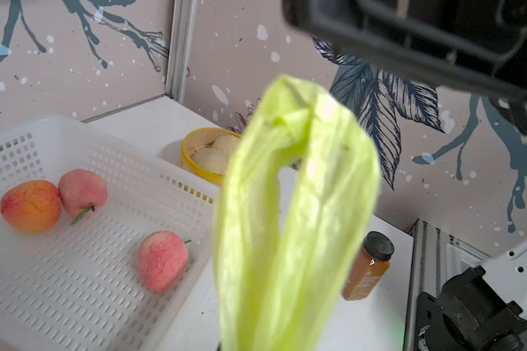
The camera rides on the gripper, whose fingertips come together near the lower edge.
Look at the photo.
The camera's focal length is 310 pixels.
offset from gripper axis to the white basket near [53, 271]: 0.26 m left / 0.21 m down
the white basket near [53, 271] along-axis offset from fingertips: 0.23 m
